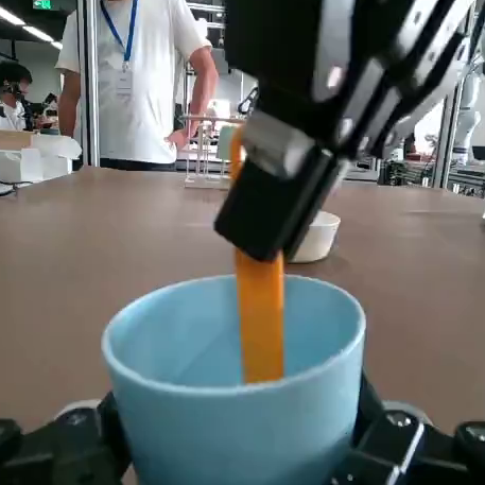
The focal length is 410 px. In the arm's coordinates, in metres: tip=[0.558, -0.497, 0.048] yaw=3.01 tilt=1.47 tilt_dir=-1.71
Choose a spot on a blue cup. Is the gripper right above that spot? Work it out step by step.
Blue cup: pixel (234, 400)
Where the gripper would land: (245, 483)
Gap right in the image ~ 0.000 m
Gap up in the image ~ -0.068 m (measured in the arm's xy plane; from this camera angle, the point appears above the landing spot)
Image right, in the arm's axes = (cos(yaw), sin(yaw)) = (cos(3.01), sin(3.01)) = (-0.991, 0.131)
Image up, in the arm's axes = (-sin(yaw), cos(yaw)) = (-0.131, -0.991)
Move = gap right * image right + gap up * image up = 0.000 * (-0.991, 0.131) + (-0.068) * (-0.131, -0.991) = (0.009, 0.067) m
New position = tip + move = (0.558, -0.497) + (0.009, 0.067) = (0.567, -0.430) m
Distance to move = sqrt(0.009**2 + 0.067**2) = 0.068 m
Lined up (within 0.02 m)? 0.068 >= 0.02, so no
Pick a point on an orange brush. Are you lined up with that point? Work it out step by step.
Orange brush: pixel (259, 315)
Where the gripper would land: (245, 483)
Gap right in the image ~ 0.003 m
Gap up in the image ~ -0.018 m (measured in the arm's xy plane; from this camera angle, the point appears above the landing spot)
Image right, in the arm's axes = (cos(yaw), sin(yaw)) = (cos(3.01), sin(3.01)) = (-0.991, 0.131)
Image up, in the arm's axes = (-sin(yaw), cos(yaw)) = (-0.131, -0.991)
Move = gap right * image right + gap up * image up = 0.003 * (-0.991, 0.131) + (-0.018) * (-0.131, -0.991) = (-0.001, 0.018) m
New position = tip + move = (0.558, -0.497) + (-0.001, 0.018) = (0.557, -0.479) m
Distance to move = sqrt((-0.001)**2 + 0.018**2) = 0.018 m
Lined up (within 0.02 m)? 0.018 < 0.02, so yes
